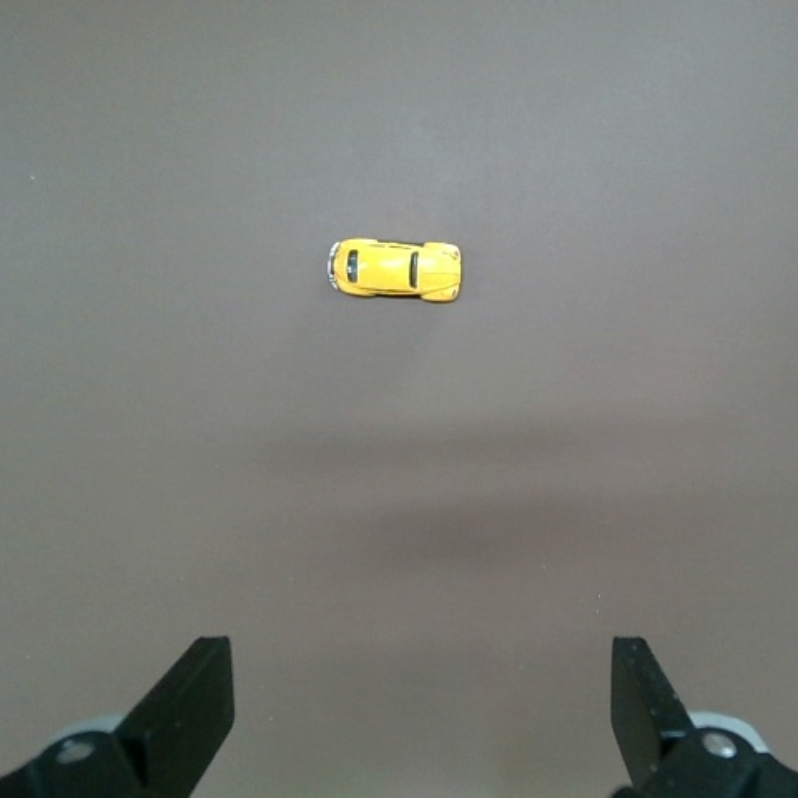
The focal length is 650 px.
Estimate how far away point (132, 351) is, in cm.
56.4
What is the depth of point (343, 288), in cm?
54.1
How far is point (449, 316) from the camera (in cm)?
55.9
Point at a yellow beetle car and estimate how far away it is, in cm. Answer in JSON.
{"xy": [366, 266], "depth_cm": 52.2}
